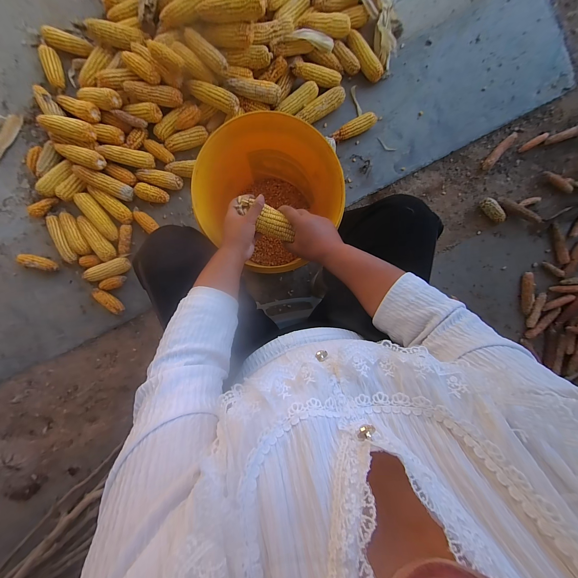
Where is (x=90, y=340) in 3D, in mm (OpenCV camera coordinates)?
(-677, 176, 830)

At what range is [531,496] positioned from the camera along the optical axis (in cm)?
14.8

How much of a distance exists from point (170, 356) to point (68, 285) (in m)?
0.794

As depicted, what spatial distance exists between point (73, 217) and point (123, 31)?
556 millimetres

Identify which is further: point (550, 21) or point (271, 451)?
point (550, 21)

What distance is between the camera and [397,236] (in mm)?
429

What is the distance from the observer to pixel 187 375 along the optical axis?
27.8 centimetres

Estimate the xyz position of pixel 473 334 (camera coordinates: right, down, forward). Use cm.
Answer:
(21.7, 5.3, 28.5)

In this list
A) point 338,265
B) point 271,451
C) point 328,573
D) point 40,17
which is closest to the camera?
point 328,573

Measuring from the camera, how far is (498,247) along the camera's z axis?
0.837 m

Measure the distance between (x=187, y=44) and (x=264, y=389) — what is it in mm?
924

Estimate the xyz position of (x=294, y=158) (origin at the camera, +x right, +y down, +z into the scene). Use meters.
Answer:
(0.013, -0.314, 0.585)

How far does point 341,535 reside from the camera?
14.0 cm

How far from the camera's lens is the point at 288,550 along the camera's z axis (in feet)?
0.462

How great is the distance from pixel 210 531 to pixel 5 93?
50.73 inches

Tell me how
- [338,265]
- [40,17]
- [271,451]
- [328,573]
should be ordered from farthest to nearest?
[40,17]
[338,265]
[271,451]
[328,573]

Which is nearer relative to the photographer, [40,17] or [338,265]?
[338,265]

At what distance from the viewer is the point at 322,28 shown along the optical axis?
72.6 cm

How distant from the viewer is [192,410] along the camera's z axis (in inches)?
9.44

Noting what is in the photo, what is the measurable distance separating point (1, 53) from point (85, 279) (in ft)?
2.393

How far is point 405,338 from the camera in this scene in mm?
357

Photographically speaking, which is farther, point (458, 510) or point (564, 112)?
point (564, 112)

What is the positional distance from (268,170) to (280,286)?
0.370 metres
